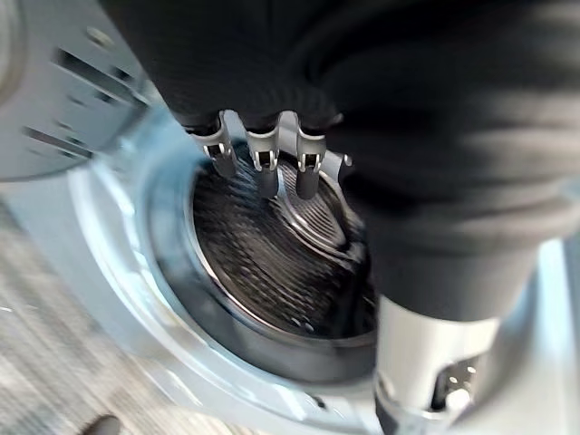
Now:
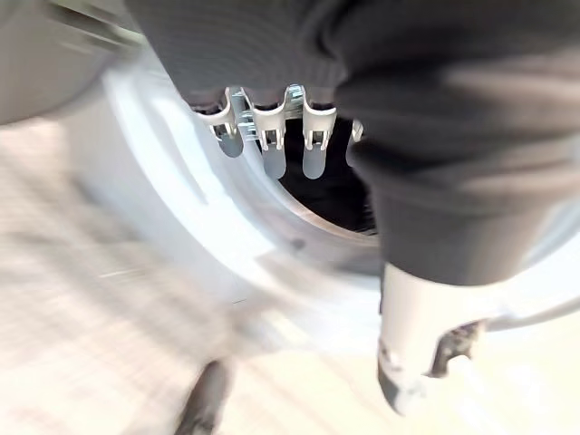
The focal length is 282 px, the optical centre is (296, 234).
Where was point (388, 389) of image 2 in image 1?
on the gripper
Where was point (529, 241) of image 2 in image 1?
on the gripper
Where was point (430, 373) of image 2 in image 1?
on the gripper
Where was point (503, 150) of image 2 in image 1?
on the gripper
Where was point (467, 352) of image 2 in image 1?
on the gripper
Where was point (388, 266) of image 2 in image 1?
on the gripper
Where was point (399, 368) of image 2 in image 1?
on the gripper
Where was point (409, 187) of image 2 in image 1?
on the gripper
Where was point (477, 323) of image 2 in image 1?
on the gripper
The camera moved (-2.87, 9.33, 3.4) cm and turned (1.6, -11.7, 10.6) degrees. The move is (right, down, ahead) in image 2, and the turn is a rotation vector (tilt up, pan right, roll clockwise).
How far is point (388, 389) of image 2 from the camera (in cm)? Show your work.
In image 1: it moves with the camera, so can't triangulate
Estimated depth ≈ 10.4 cm
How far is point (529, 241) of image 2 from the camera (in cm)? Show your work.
In image 1: it moves with the camera, so can't triangulate
Estimated depth ≈ 6.5 cm
